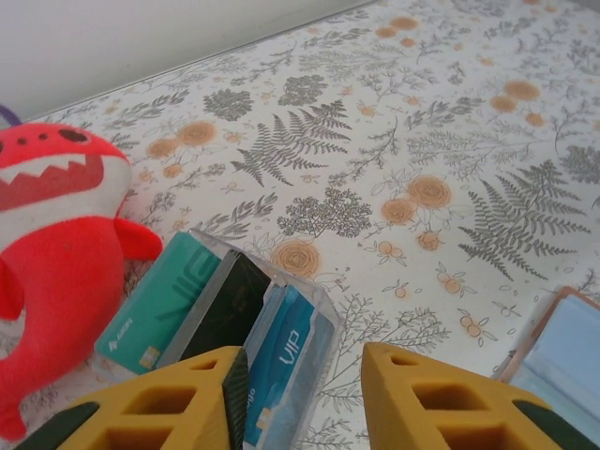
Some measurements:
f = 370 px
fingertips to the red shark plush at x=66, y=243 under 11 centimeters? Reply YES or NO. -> NO
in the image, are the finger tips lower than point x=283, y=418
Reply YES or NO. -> NO
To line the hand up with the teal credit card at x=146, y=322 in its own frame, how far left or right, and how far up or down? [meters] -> Left: 0.091 meters, then down: 0.073 meters
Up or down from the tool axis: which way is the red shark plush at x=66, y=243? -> Down
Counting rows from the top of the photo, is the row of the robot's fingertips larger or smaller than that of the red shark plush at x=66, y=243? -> Larger
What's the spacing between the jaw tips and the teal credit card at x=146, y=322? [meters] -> Approx. 0.153 meters
